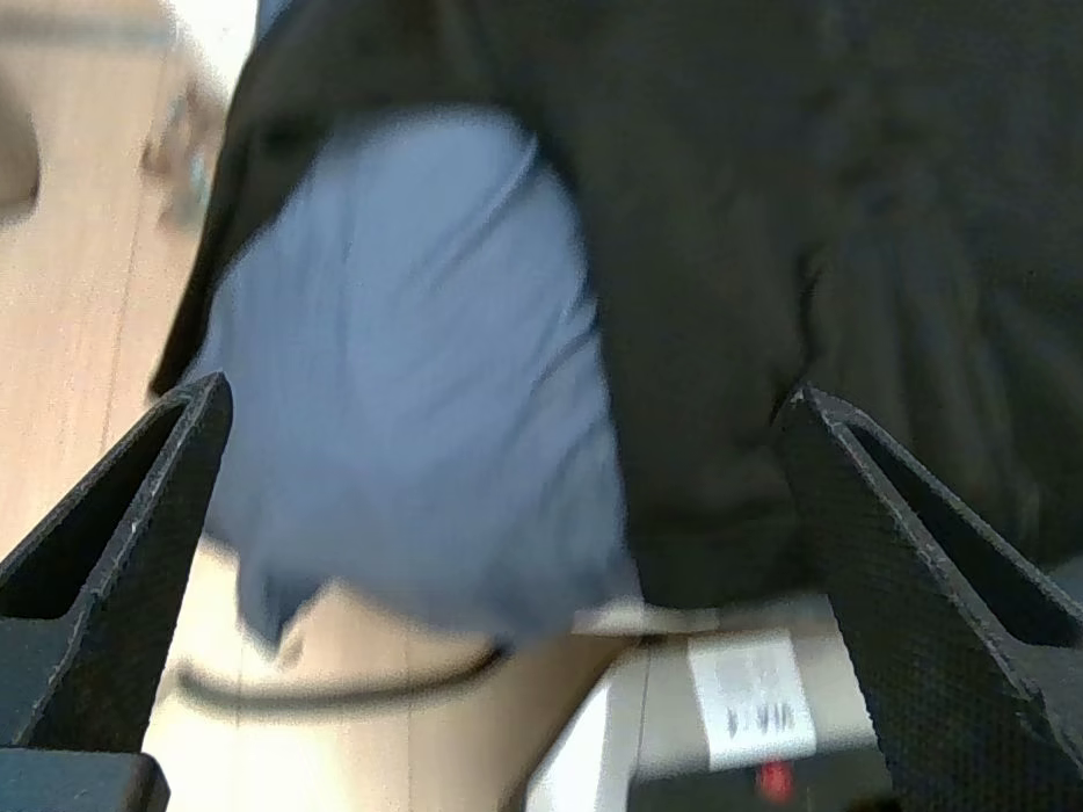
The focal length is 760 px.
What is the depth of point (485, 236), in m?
0.398
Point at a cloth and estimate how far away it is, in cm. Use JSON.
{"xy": [416, 485], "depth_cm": 40.2}
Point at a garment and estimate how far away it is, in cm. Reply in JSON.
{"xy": [876, 178], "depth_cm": 42.0}
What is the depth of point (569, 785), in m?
0.682
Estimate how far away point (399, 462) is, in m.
0.392
